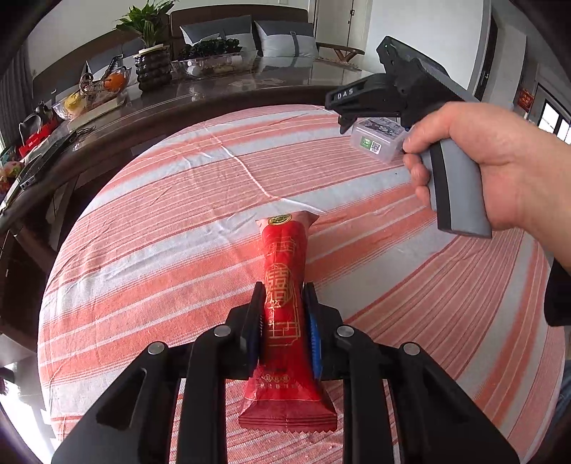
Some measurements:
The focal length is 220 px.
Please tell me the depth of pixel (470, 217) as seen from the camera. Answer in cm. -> Estimated at 9.9 cm.
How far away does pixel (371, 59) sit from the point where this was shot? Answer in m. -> I'd estimate 1.917 m.
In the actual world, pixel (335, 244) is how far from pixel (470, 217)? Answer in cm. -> Approximately 9.7 cm.
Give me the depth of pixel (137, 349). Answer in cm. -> 9.6 cm or so.
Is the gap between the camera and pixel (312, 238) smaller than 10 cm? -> No.
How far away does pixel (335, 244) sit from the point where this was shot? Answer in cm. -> The depth is 15.4 cm.
